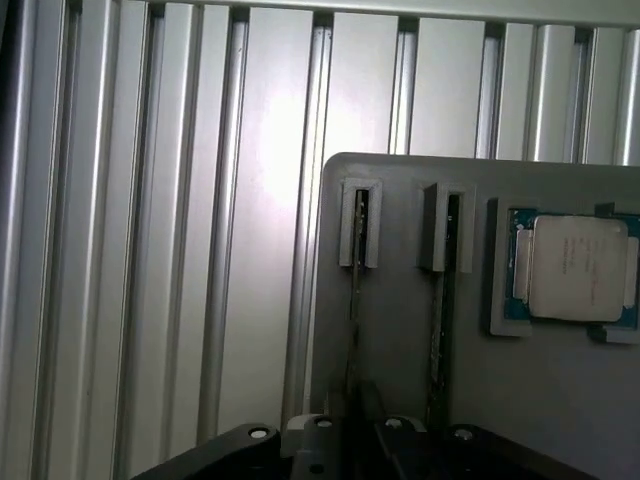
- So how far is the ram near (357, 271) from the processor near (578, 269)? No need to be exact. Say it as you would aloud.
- nine centimetres
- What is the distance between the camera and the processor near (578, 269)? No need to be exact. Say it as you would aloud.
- sixteen centimetres
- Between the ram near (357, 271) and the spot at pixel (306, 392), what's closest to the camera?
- the ram near (357, 271)
